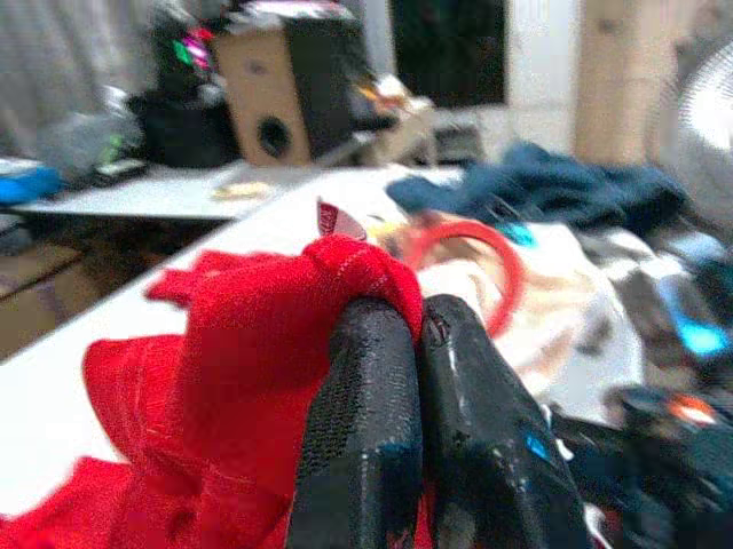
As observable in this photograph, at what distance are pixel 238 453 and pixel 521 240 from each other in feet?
1.402

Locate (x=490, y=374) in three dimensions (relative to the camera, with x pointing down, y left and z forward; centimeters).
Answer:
(1.4, -1.7, 6.6)

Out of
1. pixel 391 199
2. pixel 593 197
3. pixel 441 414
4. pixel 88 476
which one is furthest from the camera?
pixel 391 199

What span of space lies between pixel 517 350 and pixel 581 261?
3.65 inches

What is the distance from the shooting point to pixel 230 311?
0.093m

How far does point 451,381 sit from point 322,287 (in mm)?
33

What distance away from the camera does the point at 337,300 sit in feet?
0.288

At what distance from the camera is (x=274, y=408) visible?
101 mm

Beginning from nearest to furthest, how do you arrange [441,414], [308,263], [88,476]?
[441,414] → [308,263] → [88,476]

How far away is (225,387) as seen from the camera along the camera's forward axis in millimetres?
100

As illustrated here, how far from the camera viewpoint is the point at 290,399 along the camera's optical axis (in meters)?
0.099

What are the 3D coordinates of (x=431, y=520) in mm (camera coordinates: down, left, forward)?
(33, -8, 63)

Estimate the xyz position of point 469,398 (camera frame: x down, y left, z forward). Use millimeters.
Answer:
(16, -13, 62)

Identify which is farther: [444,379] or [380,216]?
[380,216]

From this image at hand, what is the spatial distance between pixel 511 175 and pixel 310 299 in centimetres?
54.0

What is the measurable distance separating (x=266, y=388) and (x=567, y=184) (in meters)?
0.566

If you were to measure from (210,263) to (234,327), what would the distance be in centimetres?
66.9

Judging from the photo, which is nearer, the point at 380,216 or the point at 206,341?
the point at 206,341

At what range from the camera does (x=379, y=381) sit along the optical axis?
64mm

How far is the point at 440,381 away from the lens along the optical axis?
66mm

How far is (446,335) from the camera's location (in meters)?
0.074

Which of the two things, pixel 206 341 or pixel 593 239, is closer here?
pixel 206 341

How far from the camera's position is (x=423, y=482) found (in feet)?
0.203
